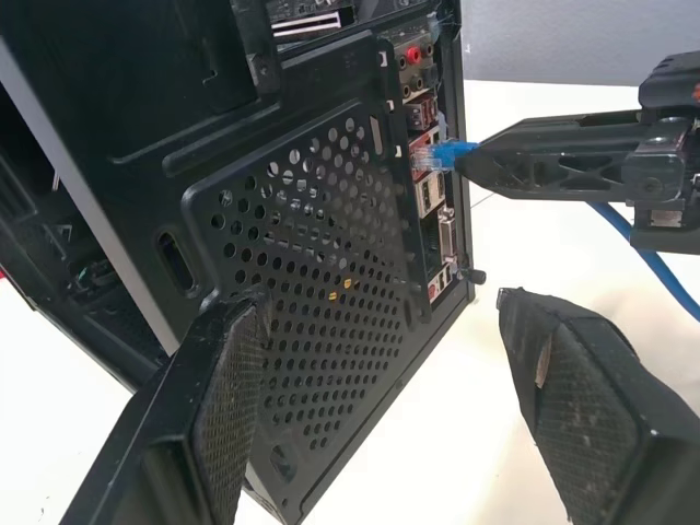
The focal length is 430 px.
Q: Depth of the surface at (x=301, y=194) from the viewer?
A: around 15.3 cm
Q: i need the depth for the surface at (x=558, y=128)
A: around 16.0 cm
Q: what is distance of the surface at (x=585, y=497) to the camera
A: around 6.7 cm
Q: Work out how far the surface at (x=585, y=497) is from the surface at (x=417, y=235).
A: around 16.3 cm
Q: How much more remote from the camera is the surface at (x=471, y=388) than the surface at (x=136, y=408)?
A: around 18.3 cm
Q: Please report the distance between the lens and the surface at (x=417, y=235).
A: around 22.2 cm
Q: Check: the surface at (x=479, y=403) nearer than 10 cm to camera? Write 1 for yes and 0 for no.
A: 0
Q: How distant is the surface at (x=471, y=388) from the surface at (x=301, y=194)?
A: around 15.9 cm
